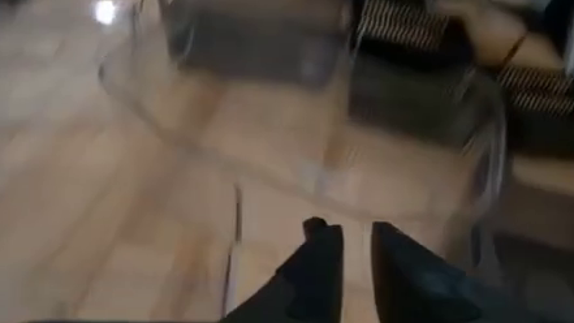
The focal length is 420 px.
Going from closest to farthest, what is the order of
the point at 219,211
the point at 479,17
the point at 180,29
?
the point at 219,211 < the point at 180,29 < the point at 479,17

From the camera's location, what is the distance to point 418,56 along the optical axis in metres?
0.468

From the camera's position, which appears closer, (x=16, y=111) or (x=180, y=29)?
(x=16, y=111)

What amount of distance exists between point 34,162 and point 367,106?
1.037 ft

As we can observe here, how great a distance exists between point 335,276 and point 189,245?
0.844ft

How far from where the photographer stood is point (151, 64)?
464 mm

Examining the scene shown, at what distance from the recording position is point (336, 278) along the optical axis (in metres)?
0.073

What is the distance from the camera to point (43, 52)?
0.451 meters

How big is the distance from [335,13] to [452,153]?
294mm

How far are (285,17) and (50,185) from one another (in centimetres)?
37.0

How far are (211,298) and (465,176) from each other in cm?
26.7

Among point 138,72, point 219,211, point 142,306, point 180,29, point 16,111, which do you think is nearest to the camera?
point 142,306

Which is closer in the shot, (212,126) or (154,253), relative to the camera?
(154,253)

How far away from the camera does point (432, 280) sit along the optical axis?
7.0 cm

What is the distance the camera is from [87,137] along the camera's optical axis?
375mm

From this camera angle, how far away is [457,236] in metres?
0.350

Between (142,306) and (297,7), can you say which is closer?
(142,306)

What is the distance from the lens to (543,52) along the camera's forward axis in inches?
24.77

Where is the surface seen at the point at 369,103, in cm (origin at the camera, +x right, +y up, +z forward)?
(9.2, 6.5, 46.7)

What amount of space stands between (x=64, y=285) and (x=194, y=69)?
0.860 feet

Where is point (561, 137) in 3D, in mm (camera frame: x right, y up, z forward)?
(284, 25, 411)

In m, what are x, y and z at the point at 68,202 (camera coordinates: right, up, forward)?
(-0.162, -0.031, 0.327)

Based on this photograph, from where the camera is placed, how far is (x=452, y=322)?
0.058 meters
